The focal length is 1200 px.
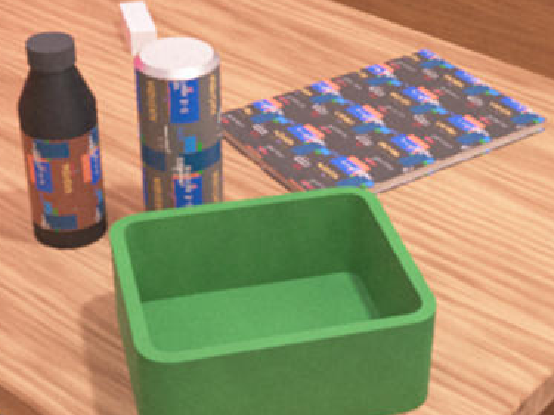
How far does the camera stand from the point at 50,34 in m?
0.76

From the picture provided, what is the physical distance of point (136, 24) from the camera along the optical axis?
104.1cm

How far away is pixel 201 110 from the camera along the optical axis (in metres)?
0.74

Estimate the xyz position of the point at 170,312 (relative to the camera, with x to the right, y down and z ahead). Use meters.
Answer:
(-0.065, 0.064, 0.744)

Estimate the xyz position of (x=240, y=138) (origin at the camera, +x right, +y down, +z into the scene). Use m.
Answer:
(-0.027, -0.052, 0.906)

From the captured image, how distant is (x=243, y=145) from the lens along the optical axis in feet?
2.97

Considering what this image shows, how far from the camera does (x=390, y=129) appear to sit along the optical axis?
919 mm

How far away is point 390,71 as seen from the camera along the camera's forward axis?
1.00m

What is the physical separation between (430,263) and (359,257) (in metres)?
0.06

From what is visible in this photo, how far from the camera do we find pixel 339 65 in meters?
1.03

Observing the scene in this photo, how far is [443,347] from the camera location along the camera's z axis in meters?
0.72

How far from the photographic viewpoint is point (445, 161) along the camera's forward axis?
0.89 metres

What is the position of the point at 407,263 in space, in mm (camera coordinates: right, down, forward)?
(74, 32, 683)
